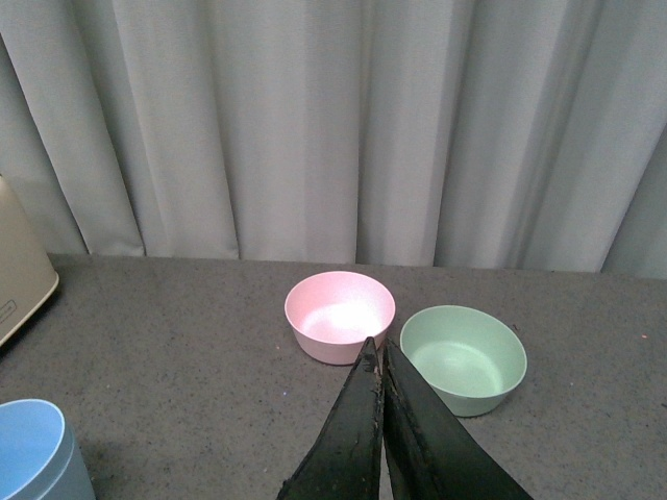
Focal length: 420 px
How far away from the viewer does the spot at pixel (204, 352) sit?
18 in
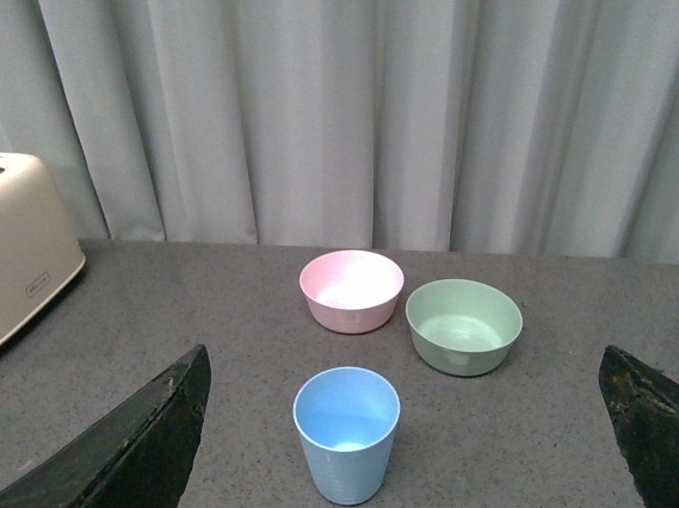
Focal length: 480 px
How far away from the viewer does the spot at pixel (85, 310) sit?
23 in
